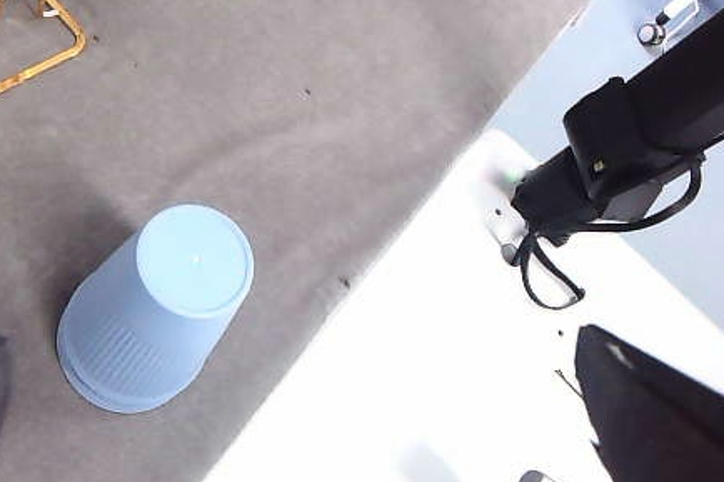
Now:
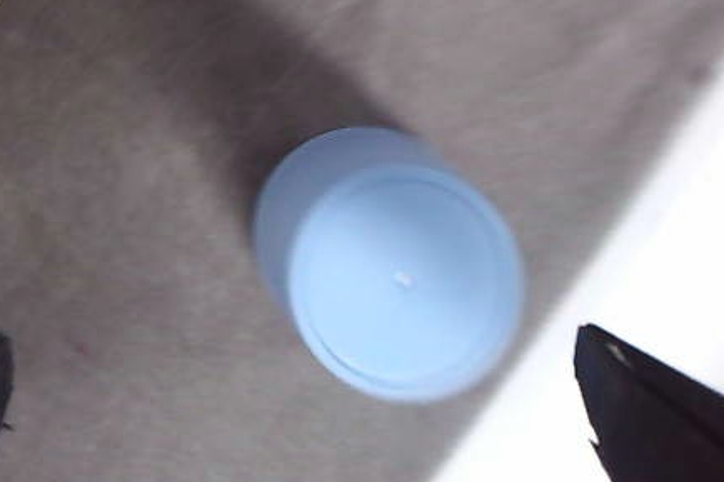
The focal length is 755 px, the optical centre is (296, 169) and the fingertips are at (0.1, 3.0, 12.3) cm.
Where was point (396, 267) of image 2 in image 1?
[196, 255]
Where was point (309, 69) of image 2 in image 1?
[117, 229]
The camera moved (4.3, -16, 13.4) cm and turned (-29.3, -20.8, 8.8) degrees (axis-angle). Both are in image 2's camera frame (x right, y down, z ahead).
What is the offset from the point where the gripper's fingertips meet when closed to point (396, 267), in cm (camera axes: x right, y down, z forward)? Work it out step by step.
In image 1: (196, 255)
Lens distortion: small
With the camera's turn undone = (196, 255) rotated by (29.3, 20.8, -8.8) degrees = (465, -161)
Disparity in y = -161 - 267 = -428 px
Pixels from centre = -161 - 169 = -330 px
Depth = (focal length * move down - pixels from centre * move ahead) / disparity = (755 * (-16) - (-330) * 13.4) / (-428) = (-12080 - (-4422)) / (-428) = -7658 / (-428) = 17.9 cm
Right of the camera = (x - centre x) * depth / focal length = (396 - 296) * 17.9 / 755 = 2.4 cm
Down from the camera = (y - centre y) * depth / focal length = (267 - 169) * 17.9 / 755 = 2.3 cm
From the fingertips = (right, down, depth) - fingertips = (2.4, 2.3, 17.9) - (0.1, 3.0, 12.3) = (2.3, -0.7, 5.6) cm
Between the fingers? no
